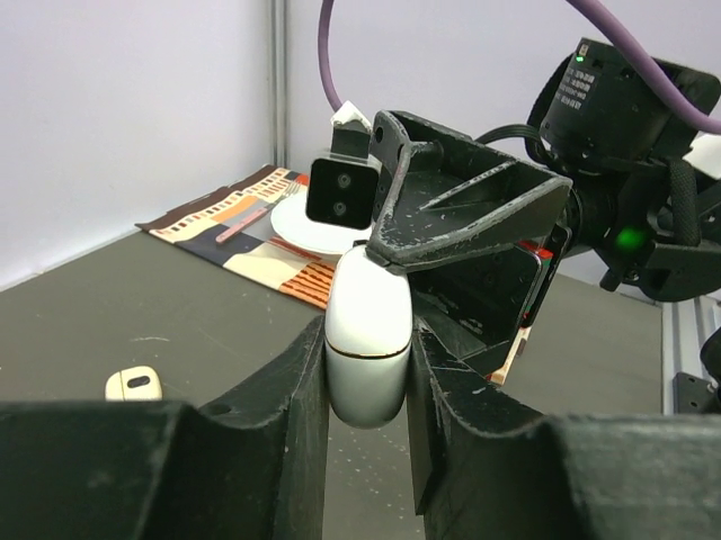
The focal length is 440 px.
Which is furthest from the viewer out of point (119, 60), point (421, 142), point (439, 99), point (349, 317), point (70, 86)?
point (439, 99)

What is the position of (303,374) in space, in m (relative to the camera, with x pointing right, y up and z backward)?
(-0.013, -0.022, -0.095)

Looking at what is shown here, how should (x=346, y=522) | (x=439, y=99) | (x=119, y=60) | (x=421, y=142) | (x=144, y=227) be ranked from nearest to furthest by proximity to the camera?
(x=421, y=142) → (x=346, y=522) → (x=119, y=60) → (x=144, y=227) → (x=439, y=99)

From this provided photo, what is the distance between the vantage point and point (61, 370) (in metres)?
0.43

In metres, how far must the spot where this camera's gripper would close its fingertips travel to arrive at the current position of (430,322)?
0.05

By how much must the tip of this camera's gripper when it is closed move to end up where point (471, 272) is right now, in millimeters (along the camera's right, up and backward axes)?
(45, 18, -45)

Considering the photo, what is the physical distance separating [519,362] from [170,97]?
613 mm

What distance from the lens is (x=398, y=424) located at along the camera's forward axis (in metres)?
0.42

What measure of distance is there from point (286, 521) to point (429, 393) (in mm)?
34

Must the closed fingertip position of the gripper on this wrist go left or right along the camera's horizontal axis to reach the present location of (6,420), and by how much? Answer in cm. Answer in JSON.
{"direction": "left", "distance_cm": 2.9}

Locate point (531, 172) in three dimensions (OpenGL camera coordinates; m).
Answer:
(0.061, 0.036, -0.163)

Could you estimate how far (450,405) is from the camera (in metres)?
0.08

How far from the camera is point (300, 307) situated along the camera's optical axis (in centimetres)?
54.3

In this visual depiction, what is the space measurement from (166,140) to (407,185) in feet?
2.04

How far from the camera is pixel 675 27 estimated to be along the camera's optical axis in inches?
20.90

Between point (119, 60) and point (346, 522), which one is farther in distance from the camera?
point (119, 60)

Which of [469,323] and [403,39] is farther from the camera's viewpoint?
[403,39]

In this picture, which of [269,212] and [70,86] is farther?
[269,212]

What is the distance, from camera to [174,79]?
648 millimetres

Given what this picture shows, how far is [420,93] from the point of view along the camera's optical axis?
70.8cm

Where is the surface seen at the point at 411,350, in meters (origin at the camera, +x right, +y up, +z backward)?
(0.012, -0.021, -0.114)

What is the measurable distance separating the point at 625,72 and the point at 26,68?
59.0cm

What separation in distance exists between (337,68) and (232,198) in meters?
0.29

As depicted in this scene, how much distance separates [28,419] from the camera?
0.03m

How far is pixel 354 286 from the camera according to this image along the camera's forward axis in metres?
0.12

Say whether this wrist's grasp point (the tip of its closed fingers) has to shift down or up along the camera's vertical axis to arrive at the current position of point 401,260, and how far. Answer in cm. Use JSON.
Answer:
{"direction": "up", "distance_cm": 2.2}

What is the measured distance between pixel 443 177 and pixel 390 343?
10.2 centimetres
